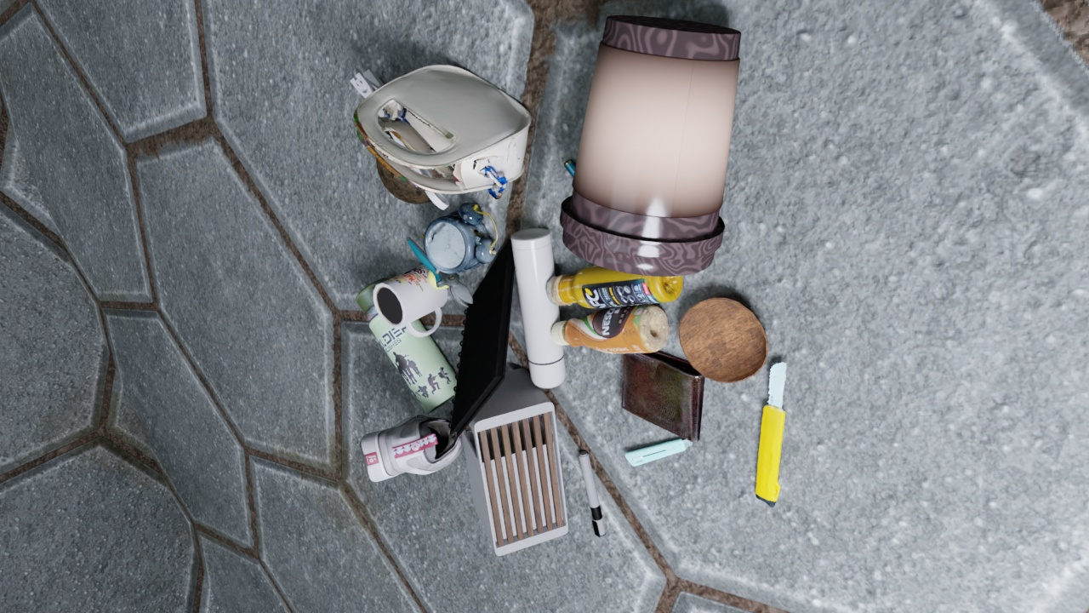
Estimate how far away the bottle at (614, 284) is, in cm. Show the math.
Edges: (546, 287), (682, 287)
Real size across the view ≈ 16.7 cm
Size in pixels = 682 - 546 = 136 px
Focal length ≈ 780 px
Distance = focal length × real size / size in pixels = 780 × 16.7 / 136 = 95.8 cm
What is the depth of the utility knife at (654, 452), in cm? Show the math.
Edges: (626, 460), (691, 441)
Real size across the view ≈ 9.0 cm
Size in pixels = √((691 - 626)² + (460 - 441)²) = 68 px
Distance = focal length × real size / size in pixels = 780 × 9.0 / 68 = 103.2 cm
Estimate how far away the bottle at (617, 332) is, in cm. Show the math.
Edges: (551, 333), (669, 328)
Real size across the view ≈ 15.1 cm
Size in pixels = √((669 - 551)² + (333 - 328)²) = 118 px
Distance = focal length × real size / size in pixels = 780 × 15.1 / 118 = 99.8 cm
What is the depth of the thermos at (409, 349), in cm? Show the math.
Edges: (368, 285), (446, 401)
Real size across the view ≈ 23.1 cm
Size in pixels = √((446 - 368)² + (401 - 285)²) = 140 px
Distance = focal length × real size / size in pixels = 780 × 23.1 / 140 = 128.7 cm
